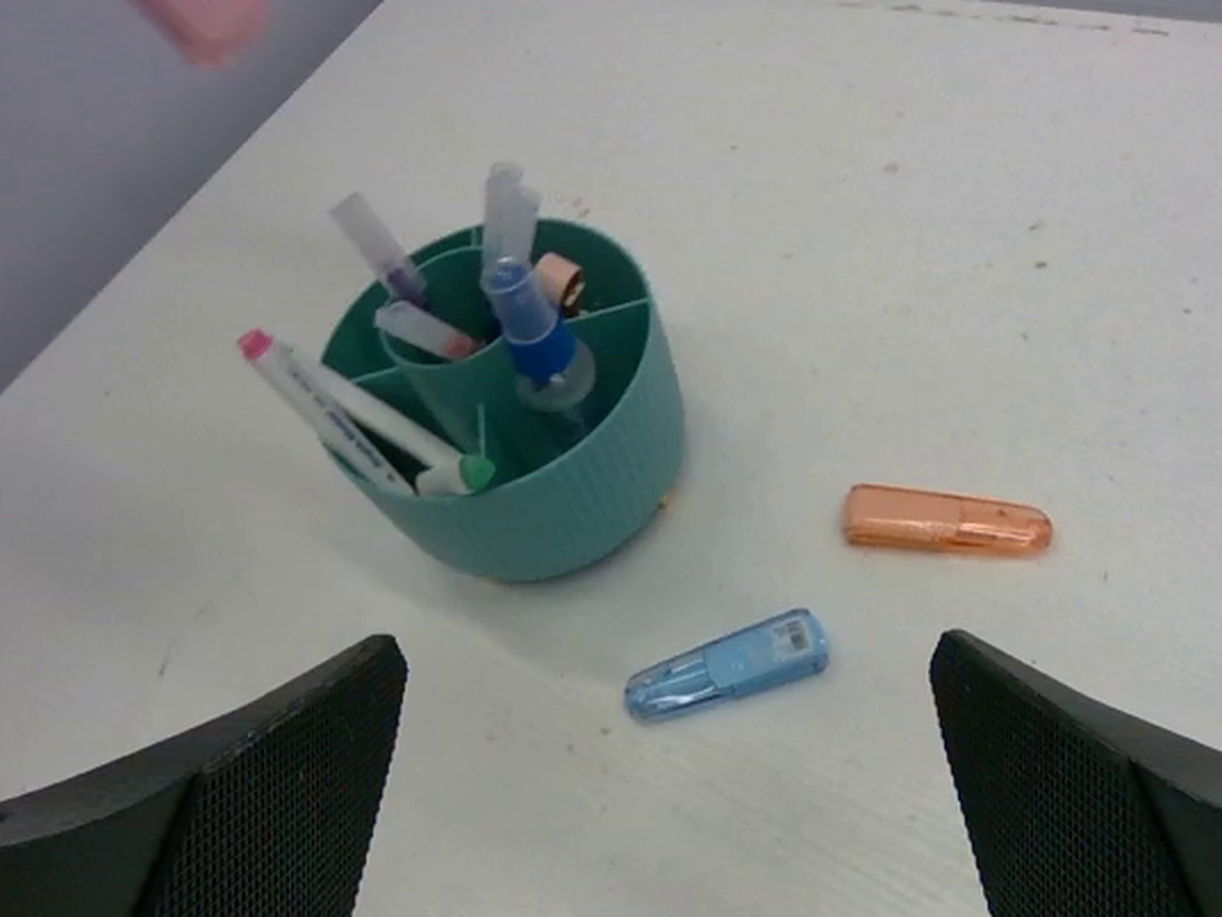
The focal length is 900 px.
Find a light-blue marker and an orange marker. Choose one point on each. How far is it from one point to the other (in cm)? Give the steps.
Light-blue marker: at (729, 663), depth ≈ 36.2 cm
Orange marker: at (947, 522), depth ≈ 37.3 cm
Gap in the image plane ≈ 10.8 cm
Depth gap = 37.3 - 36.2 = 1.1 cm
Total distance = √(gap in the image plane² + depth gap²) = √(10.8² + 1.1²) = 10.9 cm
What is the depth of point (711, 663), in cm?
36.4
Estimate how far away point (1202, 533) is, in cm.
36.1
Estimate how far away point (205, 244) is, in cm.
60.3
